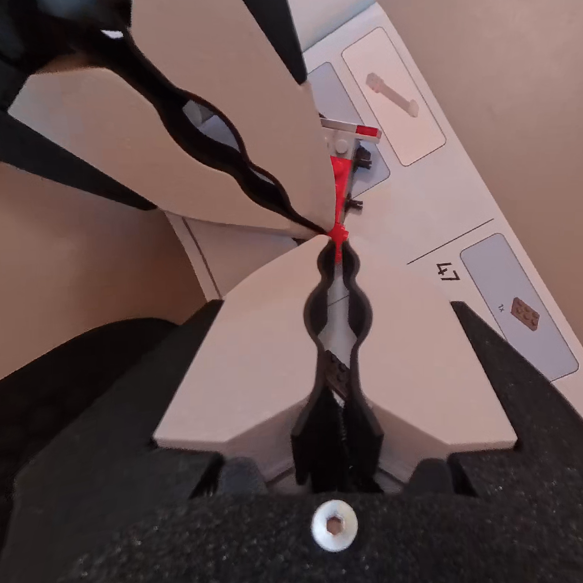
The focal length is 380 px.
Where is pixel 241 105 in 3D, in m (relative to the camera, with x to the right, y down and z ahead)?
(-0.012, -0.049, 0.099)

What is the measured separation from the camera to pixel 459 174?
5.30 inches

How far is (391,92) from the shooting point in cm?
14.3

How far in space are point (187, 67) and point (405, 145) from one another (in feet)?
0.284

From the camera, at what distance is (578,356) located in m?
0.122

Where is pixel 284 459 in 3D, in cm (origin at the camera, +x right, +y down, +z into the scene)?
(0.0, 3.2, 7.6)

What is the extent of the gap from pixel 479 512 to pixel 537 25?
161 mm

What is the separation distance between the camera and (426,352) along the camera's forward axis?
80 mm

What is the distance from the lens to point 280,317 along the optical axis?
9.2 centimetres

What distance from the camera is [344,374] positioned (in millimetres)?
154

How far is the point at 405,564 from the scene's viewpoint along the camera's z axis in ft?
0.156

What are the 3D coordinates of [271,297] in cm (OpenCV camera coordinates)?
(-0.4, 0.1, 9.9)

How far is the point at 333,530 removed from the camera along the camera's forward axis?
0.056 m

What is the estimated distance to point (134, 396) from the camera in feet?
0.255
